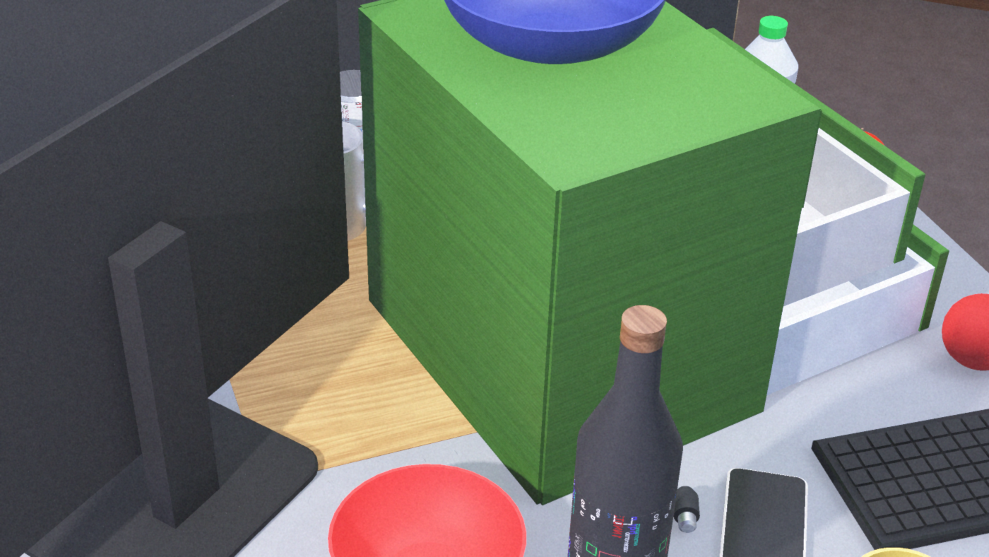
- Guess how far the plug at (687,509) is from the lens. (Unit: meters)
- The plug at (687,509) is at a depth of 1.22 meters.
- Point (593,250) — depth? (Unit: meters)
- From the lens, point (593,250) is about 1.09 meters away.
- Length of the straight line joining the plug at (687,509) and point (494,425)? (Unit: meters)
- Measured point to point, the plug at (687,509) and point (494,425) are 0.18 meters apart.
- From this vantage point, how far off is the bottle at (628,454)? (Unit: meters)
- The camera sees the bottle at (628,454) at a depth of 1.00 meters.
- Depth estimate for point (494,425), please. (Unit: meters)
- The distance from the camera to point (494,425) is 1.27 meters.
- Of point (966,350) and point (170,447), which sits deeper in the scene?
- Seen from the camera, of point (966,350) and point (170,447) the further one is point (966,350).
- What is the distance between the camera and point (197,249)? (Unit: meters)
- As far as I can tell, point (197,249) is 1.13 meters from the camera.
